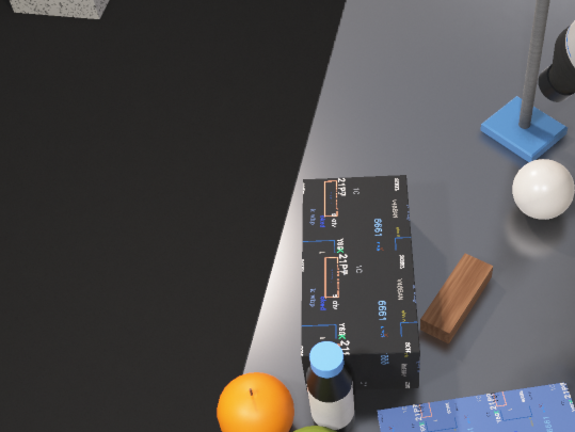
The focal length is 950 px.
Input: Determine the distance from the bottle seen at (330, 388) to the ball seen at (543, 189). Give it in centimetres. Digits only.
Output: 34.0
Input: Distance of the box seen at (361, 278) from the lens in centimetres? Digits only.
Output: 95.5
Input: What depth would a depth sensor at the camera report for the bottle seen at (330, 388) in centimetres? Digits only.
Output: 86.0
